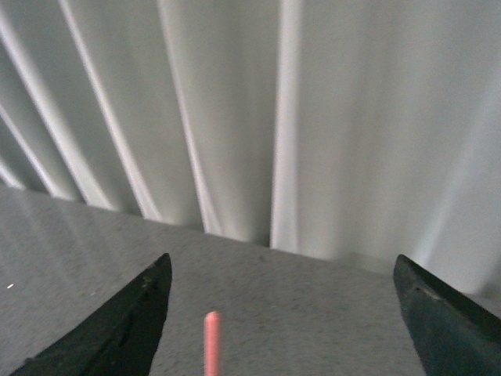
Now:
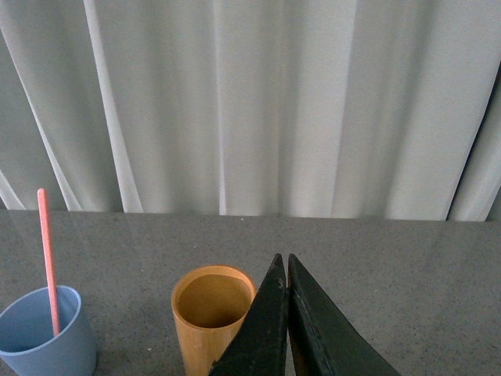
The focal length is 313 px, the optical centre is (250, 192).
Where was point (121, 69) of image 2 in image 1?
[317, 69]
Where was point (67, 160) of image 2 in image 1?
[215, 181]
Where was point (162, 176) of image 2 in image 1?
[334, 216]
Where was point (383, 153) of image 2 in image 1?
out of view
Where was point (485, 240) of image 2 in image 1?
out of view
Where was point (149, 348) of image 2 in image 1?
out of view
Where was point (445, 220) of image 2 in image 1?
out of view
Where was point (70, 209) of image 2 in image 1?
[208, 231]
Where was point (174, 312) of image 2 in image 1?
out of view
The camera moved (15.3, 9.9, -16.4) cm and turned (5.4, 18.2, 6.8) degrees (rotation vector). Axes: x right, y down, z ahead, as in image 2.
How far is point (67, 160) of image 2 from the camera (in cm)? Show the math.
Same point in image 1: (215, 181)
Lens distortion: small
Without the rotation = (215, 181) rotated by (-5.4, -18.2, -6.8) degrees = (107, 222)
Disparity in y = 222 − 160 = 62 px
Pixels from centre = 222 − 192 = 30 px
Depth = (focal length × move down − pixels from centre × move ahead) / disparity = (313 × 9.9 − 30 × (-16.4)) / 62 = (3098.7 − (-492)) / 62 = 3590.7 / 62 = 57.9 cm
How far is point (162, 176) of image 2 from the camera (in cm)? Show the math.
Same point in image 1: (334, 216)
Lens distortion: small
Without the rotation = (334, 216) rotated by (-5.4, -18.2, -6.8) degrees = (237, 241)
Disparity in x = 237 − 162 = 75 px
Pixels from centre = 237 − 250 = -13 px
Depth = (focal length × move right − pixels from centre × move ahead) / disparity = (313 × 15.3 − (-13) × (-16.4)) / 75 = (4788.9 − 213.2) / 75 = 4575.7 / 75 = 61.0 cm
